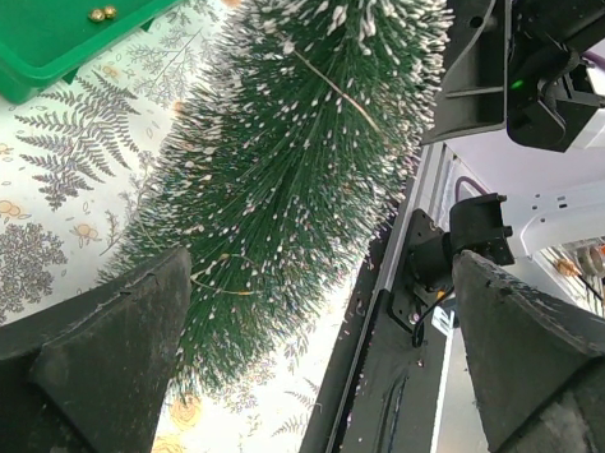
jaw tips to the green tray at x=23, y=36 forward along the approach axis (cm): 32.0
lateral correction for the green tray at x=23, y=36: left
